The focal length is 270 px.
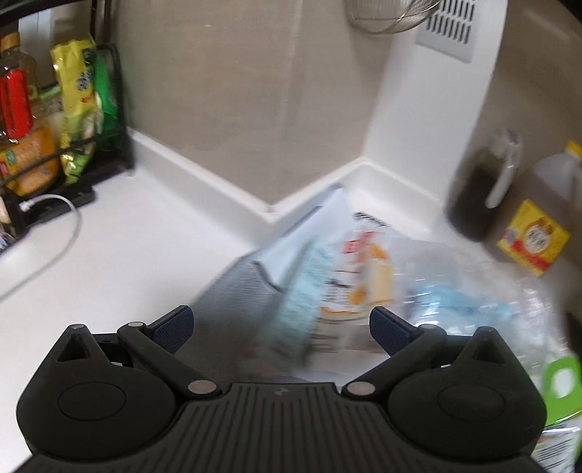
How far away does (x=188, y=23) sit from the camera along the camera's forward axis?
7.96 inches

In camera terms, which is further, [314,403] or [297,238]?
[297,238]

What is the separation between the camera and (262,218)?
27.0cm

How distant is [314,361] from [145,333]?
0.13 meters

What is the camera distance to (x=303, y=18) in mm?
154

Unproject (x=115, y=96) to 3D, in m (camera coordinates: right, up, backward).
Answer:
(-0.249, 0.214, -0.296)

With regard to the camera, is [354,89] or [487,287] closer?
[487,287]

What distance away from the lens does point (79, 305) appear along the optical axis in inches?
8.39

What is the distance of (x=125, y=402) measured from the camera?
0.155 feet

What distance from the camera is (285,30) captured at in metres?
0.16

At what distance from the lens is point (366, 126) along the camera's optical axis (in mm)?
361

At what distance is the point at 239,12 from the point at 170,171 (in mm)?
231

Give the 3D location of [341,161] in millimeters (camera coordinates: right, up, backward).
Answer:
(75, 111, -354)

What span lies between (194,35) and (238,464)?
318 mm

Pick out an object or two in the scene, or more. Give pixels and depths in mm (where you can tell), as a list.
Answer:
- dark jug (476,193): 353 mm
- white cable (78,223)
- yellow label (538,233)
- black rack (109,170): 362 mm
- white counter (109,254): 268 mm

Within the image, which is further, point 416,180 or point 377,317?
point 416,180

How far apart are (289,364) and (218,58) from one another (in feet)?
0.88

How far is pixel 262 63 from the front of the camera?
0.19 m
